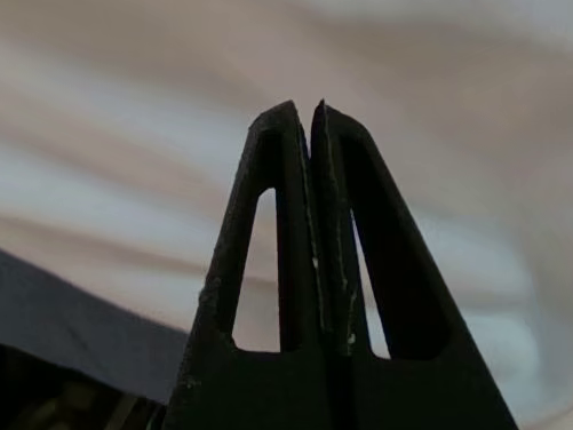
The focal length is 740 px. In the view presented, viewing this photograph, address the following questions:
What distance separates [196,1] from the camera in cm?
13.3

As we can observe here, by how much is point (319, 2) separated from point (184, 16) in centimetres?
2.7

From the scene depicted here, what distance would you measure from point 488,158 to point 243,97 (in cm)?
4.7

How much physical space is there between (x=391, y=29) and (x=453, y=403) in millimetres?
69

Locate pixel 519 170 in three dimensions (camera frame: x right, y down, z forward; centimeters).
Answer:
(4.2, -0.8, 13.5)

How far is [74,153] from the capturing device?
6.03 inches

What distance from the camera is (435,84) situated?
0.132m

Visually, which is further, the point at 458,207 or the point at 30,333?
the point at 30,333

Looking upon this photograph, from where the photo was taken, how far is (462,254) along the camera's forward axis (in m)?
0.145

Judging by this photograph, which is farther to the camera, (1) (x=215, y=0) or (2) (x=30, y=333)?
(2) (x=30, y=333)

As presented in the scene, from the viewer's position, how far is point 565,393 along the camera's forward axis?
0.473 ft

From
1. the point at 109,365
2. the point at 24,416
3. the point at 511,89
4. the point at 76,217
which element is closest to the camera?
the point at 511,89

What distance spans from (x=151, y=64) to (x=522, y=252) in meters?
0.080

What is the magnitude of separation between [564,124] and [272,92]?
52 millimetres

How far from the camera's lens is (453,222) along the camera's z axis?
0.145m

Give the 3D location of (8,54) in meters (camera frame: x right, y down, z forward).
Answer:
(-0.057, -0.033, 0.146)

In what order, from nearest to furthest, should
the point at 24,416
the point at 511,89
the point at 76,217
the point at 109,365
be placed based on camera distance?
the point at 511,89 < the point at 76,217 < the point at 109,365 < the point at 24,416

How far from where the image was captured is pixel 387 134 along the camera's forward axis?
0.140 m

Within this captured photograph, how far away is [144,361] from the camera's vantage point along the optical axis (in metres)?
0.225

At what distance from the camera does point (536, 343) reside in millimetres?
146

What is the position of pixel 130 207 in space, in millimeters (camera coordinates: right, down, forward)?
(-33, -2, 155)

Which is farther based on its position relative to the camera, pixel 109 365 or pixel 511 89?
pixel 109 365

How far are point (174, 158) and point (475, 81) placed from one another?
59mm
